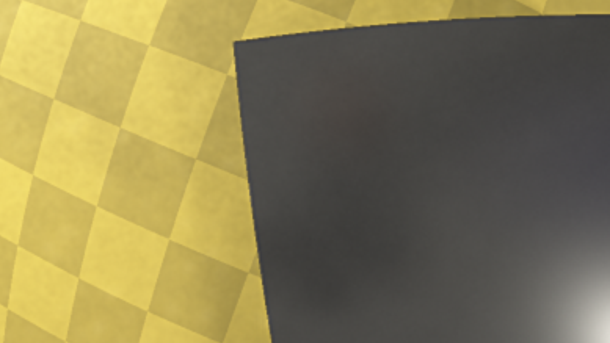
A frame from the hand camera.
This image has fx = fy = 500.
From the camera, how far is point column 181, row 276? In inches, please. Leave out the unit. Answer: 9
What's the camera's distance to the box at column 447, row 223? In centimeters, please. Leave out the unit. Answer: 16
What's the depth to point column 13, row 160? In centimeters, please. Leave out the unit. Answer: 22
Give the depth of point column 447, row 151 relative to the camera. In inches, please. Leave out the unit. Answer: 6
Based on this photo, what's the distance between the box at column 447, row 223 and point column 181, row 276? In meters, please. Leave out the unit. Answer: 0.12
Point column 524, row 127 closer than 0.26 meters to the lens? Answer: Yes.
